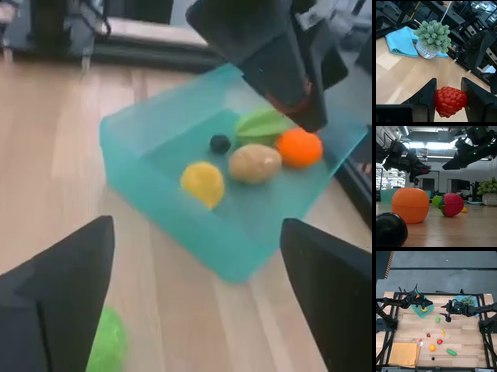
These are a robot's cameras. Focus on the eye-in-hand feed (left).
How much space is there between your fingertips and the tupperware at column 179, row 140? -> Looks like 307 mm.
